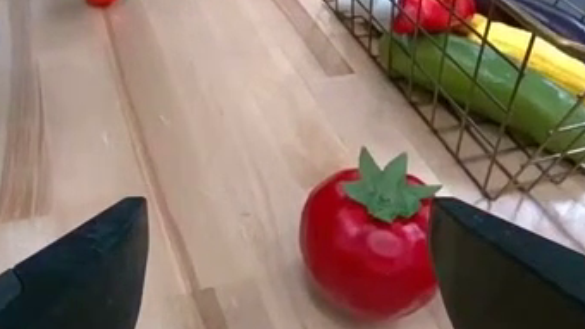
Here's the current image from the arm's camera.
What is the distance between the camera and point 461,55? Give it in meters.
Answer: 0.376 meters.
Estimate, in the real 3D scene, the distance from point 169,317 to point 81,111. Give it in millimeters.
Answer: 156 millimeters.
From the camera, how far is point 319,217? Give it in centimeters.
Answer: 24.8 centimeters.
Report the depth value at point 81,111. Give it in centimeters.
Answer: 34.5 centimeters.
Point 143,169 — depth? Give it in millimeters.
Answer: 319 millimeters.
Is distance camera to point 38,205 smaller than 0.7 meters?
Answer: Yes.
